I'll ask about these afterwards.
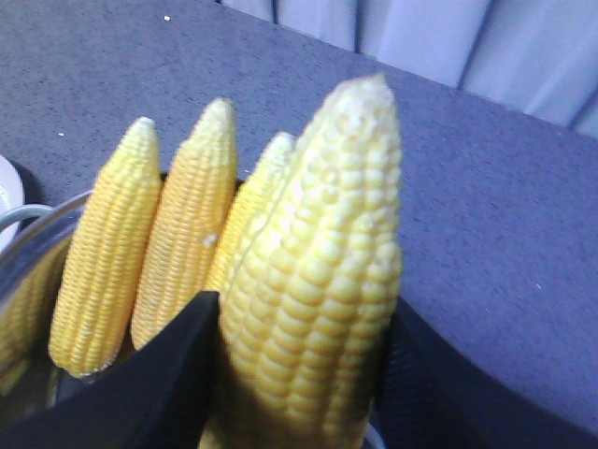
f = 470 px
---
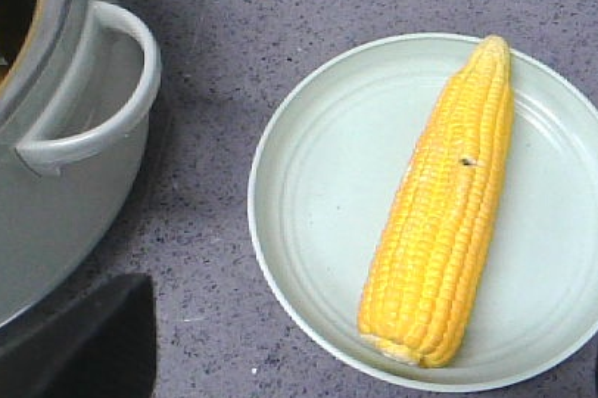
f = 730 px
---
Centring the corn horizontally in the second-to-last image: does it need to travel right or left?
right
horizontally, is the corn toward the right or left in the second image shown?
right
